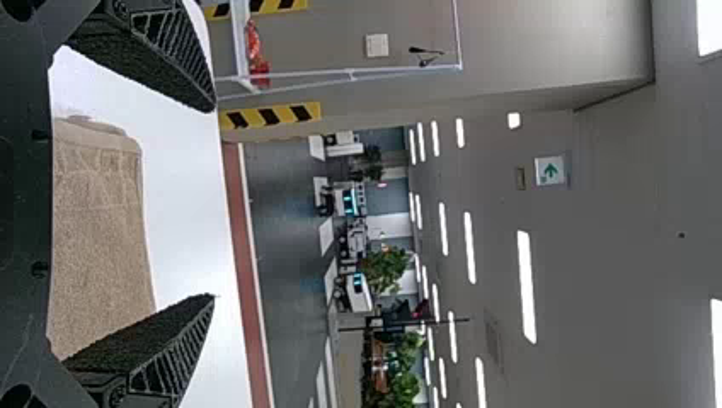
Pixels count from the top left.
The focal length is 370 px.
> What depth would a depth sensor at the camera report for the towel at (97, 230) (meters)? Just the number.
0.33
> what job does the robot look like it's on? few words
Probably handling or folding a cloth
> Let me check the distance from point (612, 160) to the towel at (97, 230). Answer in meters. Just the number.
2.90
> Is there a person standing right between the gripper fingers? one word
No
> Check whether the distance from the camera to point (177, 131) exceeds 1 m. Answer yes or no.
no
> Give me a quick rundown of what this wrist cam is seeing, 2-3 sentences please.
The view is rotated sideways, with two black ribbed gripper fingers at the left edge and a tan fabric item on a white surface between them. Behind that is a large indoor space with a grey floor, green plants, white equipment and rows of ceiling lights. There's also a green arrow sign and some yellow-and-black striped tape.
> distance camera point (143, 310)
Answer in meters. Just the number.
0.38
